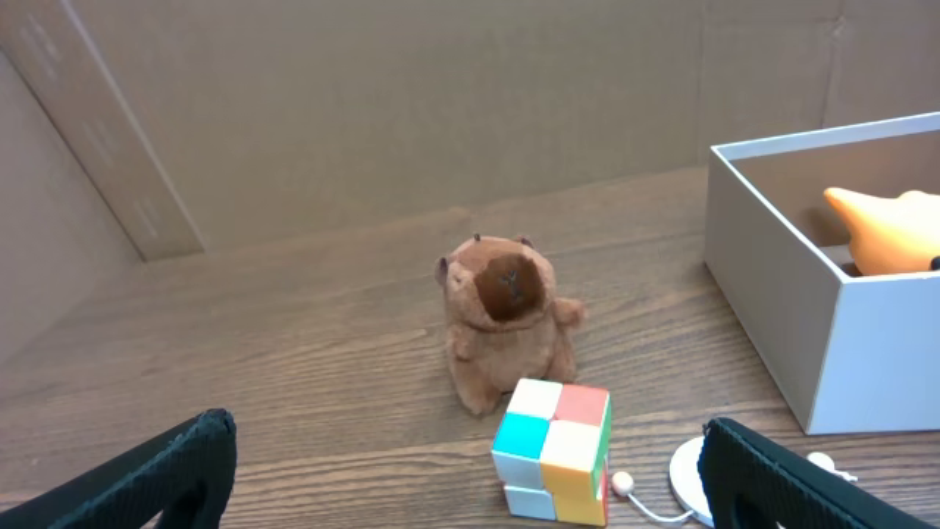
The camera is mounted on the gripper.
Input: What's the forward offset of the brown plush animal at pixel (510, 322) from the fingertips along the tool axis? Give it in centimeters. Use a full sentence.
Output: In the gripper's forward direction, the gap from the tips to the brown plush animal at pixel (510, 322) measures 16.6 centimeters.
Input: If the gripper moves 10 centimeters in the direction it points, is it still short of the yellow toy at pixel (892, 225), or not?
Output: Yes
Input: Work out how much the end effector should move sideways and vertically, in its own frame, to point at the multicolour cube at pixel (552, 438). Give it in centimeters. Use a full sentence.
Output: The in-plane displacement from the gripper axis to the multicolour cube at pixel (552, 438) amounts to 4.0 centimeters right and 10.3 centimeters down.
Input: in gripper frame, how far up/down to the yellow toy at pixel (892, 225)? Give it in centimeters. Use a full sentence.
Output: In the gripper frame, the vertical correction needed to align with the yellow toy at pixel (892, 225) is 4.1 centimeters down.
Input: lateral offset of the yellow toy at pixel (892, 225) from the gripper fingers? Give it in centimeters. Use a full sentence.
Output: Relative to the jaws, the side-to-side position of the yellow toy at pixel (892, 225) is 27.7 centimeters right.
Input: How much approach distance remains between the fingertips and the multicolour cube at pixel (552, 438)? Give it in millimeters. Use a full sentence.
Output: The remaining forward travel before the fingers are even with the multicolour cube at pixel (552, 438) is 98 millimeters.
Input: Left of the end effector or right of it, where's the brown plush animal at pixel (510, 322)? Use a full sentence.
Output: Compared with the jaws, the brown plush animal at pixel (510, 322) is off to the right.
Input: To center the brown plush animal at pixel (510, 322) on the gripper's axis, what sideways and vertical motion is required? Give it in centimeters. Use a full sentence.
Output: The in-plane displacement from the gripper axis to the brown plush animal at pixel (510, 322) amounts to 2.3 centimeters right and 8.1 centimeters down.
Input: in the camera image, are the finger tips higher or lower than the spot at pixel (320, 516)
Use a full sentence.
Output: In the camera image, the finger tips appear higher than the spot at pixel (320, 516).
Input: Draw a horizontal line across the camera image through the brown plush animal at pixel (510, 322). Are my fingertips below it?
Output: Yes.
